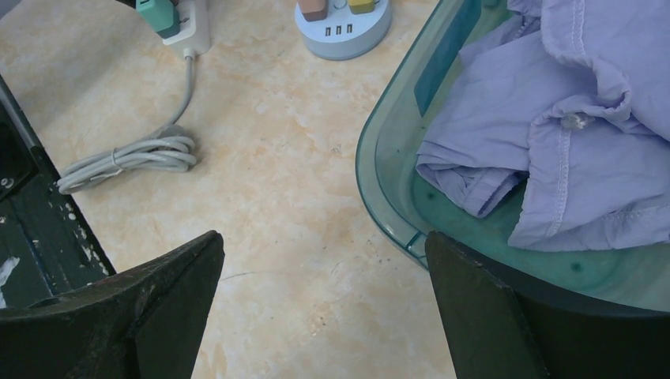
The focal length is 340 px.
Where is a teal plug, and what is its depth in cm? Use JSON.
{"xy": [159, 17], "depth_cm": 39.9}
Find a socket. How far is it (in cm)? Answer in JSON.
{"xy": [191, 39], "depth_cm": 42.6}
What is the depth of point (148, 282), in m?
0.09
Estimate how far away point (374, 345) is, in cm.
29.1
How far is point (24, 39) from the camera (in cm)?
55.7
